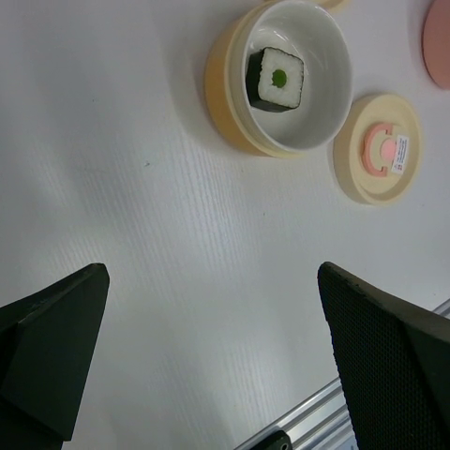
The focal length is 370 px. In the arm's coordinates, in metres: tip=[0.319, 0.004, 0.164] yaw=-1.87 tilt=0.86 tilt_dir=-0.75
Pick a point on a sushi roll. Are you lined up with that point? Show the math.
Sushi roll: at (274, 72)
Spot straight below the gripper: (125, 229)
Offset right in the image ≈ 0.111 m
Offset up in the image ≈ 0.120 m
Image right, in the arm's axes = (cos(yaw), sin(yaw)) = (cos(-1.87), sin(-1.87)) = (-0.295, -0.956)
Image up, in the arm's axes = (-sin(yaw), cos(yaw)) = (0.956, -0.295)
Move = offset right * image right + offset up * image up = 0.111 * (-0.295, -0.956) + 0.120 * (0.956, -0.295) = (0.082, -0.142) m
Target = tip + move = (0.319, 0.004) + (0.082, -0.142) = (0.401, -0.138) m
Length of the move = sqrt(0.082^2 + (-0.142)^2) = 0.164 m
Lined up (within 0.02 m)? 0.164 >= 0.02, so no
